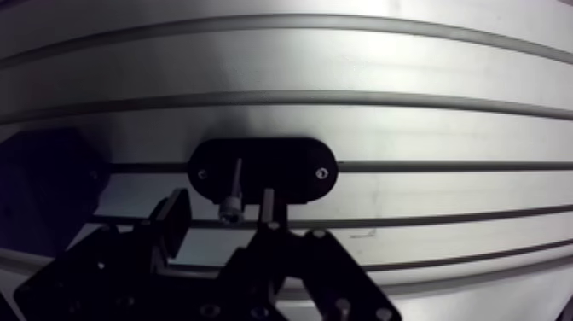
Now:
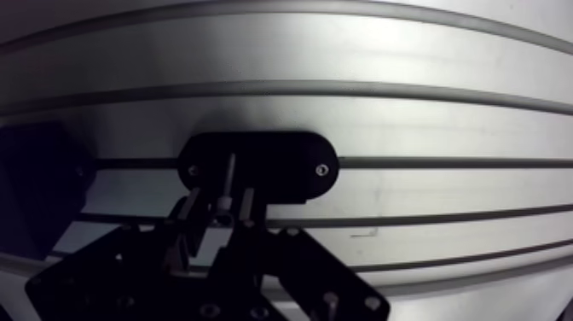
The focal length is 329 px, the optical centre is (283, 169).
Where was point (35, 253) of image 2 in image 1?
[48, 253]
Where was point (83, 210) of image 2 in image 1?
[95, 212]
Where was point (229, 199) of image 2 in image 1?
[238, 200]
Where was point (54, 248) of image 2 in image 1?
[68, 249]
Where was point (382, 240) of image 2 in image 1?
[381, 240]
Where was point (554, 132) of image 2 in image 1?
[547, 136]
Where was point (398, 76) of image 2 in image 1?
[392, 85]
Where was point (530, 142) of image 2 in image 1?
[523, 146]
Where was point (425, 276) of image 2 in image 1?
[423, 275]
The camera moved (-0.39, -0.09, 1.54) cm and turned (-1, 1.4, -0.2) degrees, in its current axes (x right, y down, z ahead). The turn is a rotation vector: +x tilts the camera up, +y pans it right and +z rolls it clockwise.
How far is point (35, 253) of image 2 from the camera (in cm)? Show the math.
Match in image 1: (48, 253)
Lens distortion: too large to triangulate
Depth ≈ 16.8 cm
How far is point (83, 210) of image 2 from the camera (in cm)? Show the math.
Match in image 1: (95, 212)
Lens distortion: too large to triangulate
Depth ≈ 23.6 cm
